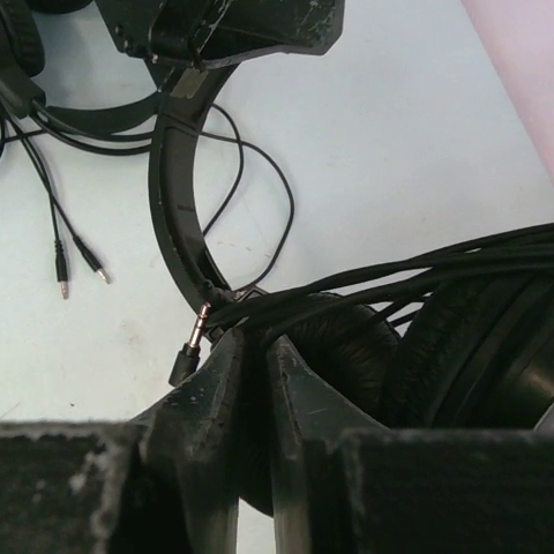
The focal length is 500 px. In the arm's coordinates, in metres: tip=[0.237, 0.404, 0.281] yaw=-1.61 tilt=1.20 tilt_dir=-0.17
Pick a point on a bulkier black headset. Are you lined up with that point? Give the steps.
Bulkier black headset: pixel (531, 294)
Where the gripper would land if lowered vertically: (253, 337)
Offset right in the image: about 0.056 m
Offset up in the image: about 0.004 m
Image right, in the arm's axes = (cos(yaw), sin(yaw)) = (cos(-1.61), sin(-1.61)) = (-0.039, -0.999)
Image up, in the arm's axes = (-sin(yaw), cos(yaw)) = (0.999, -0.039)
Move = offset right * image right + offset up * image up = 0.056 * (-0.039, -0.999) + 0.004 * (0.999, -0.039) = (0.002, -0.056) m
New position = tip + move = (0.237, 0.404) + (0.002, -0.056) = (0.239, 0.348) m
Length of the move = sqrt(0.002^2 + (-0.056)^2) = 0.056 m
Lined up (within 0.02 m)? 0.056 >= 0.02, so no
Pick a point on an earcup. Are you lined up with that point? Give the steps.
Earcup: pixel (29, 57)
Where the gripper would land if lowered vertically: (253, 337)
Offset right in the image: about -0.114 m
Offset up in the image: about 0.244 m
Image right, in the arm's axes = (cos(yaw), sin(yaw)) = (cos(-1.61), sin(-1.61)) = (-0.039, -0.999)
Image up, in the arm's axes = (-sin(yaw), cos(yaw)) = (0.999, -0.039)
Move = offset right * image right + offset up * image up = -0.114 * (-0.039, -0.999) + 0.244 * (0.999, -0.039) = (0.248, 0.104) m
New position = tip + move = (0.237, 0.404) + (0.248, 0.104) = (0.485, 0.508) m
Length of the move = sqrt(0.248^2 + 0.104^2) = 0.269 m
Lined up (within 0.02 m)? 0.269 >= 0.02, so no
